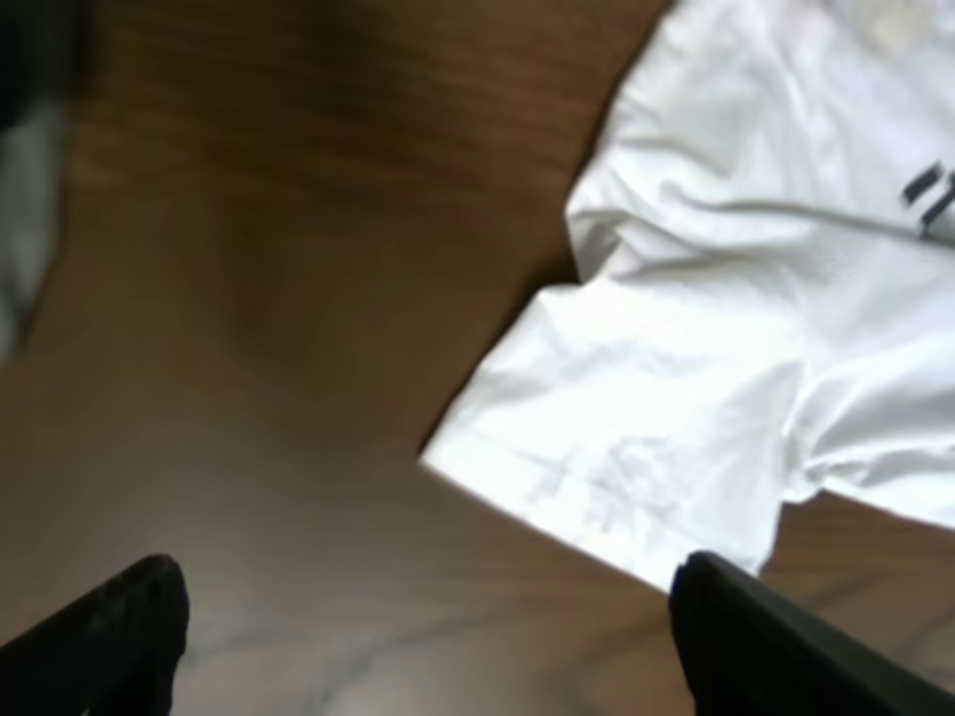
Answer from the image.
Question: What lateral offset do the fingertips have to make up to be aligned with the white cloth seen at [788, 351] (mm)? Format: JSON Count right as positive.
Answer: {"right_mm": 181}

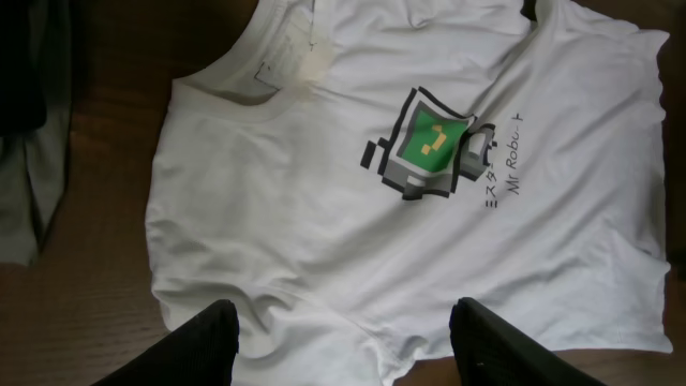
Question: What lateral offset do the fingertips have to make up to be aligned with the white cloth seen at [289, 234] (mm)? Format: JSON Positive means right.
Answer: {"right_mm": -45}

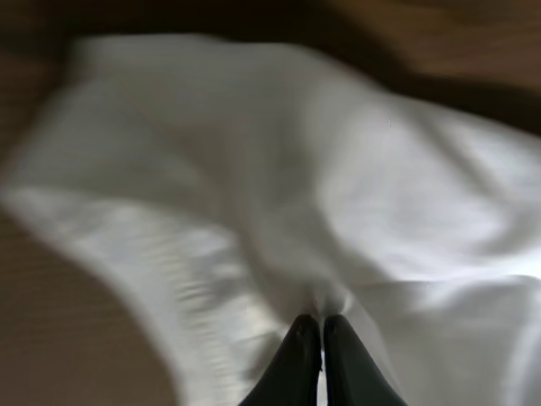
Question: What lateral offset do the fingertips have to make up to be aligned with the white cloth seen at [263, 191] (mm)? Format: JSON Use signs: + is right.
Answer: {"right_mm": -14}

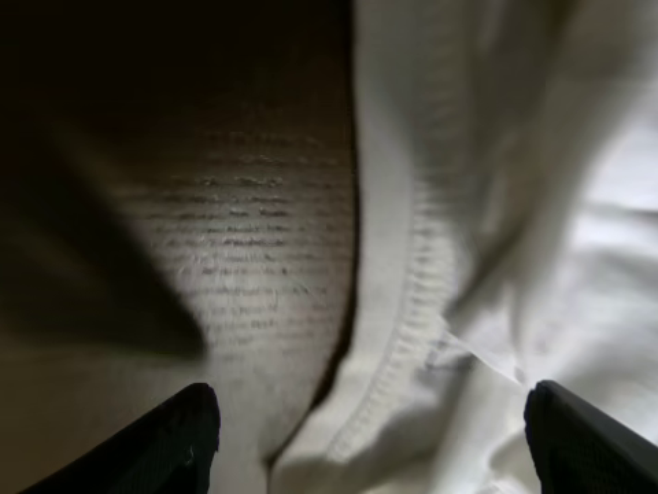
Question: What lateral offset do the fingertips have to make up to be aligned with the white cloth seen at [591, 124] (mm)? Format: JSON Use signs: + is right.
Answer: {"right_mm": 46}

